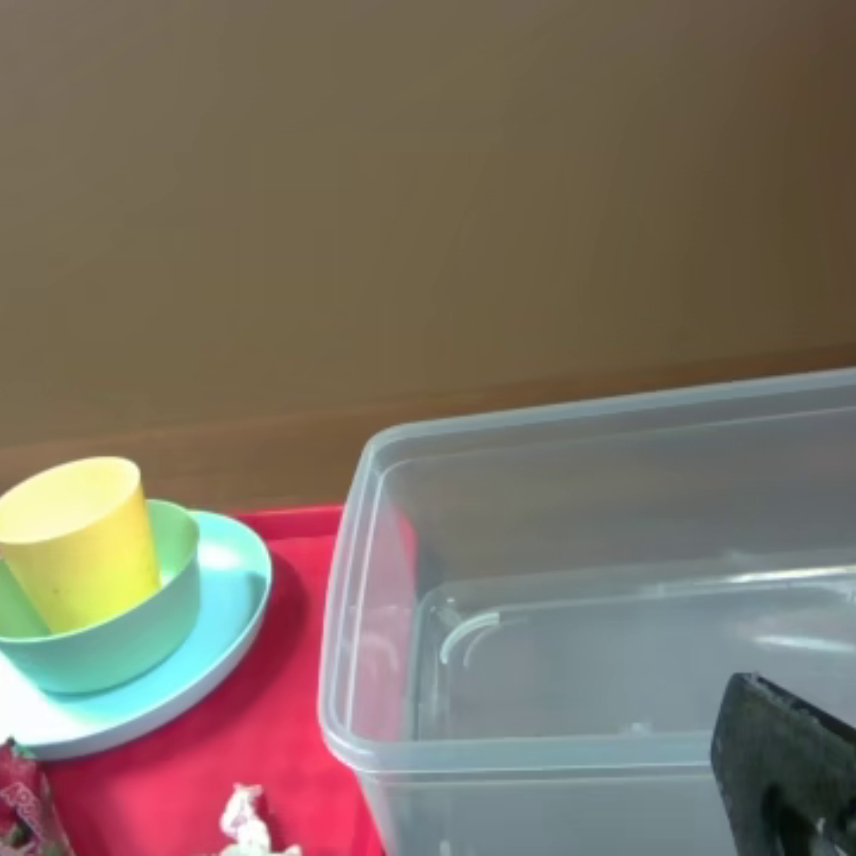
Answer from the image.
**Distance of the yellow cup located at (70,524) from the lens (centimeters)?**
Around 35.3 centimeters.

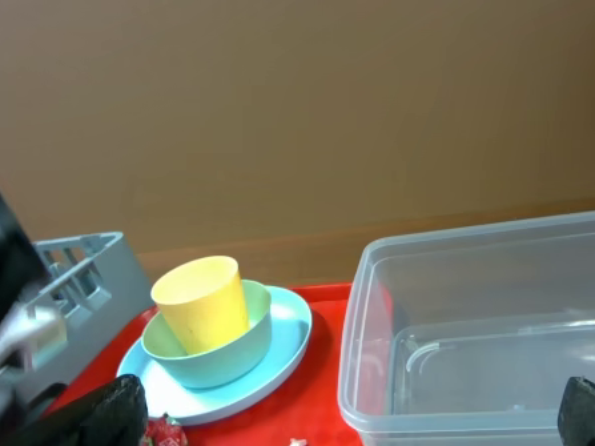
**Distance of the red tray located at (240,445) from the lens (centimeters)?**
Around 31.6 centimeters.

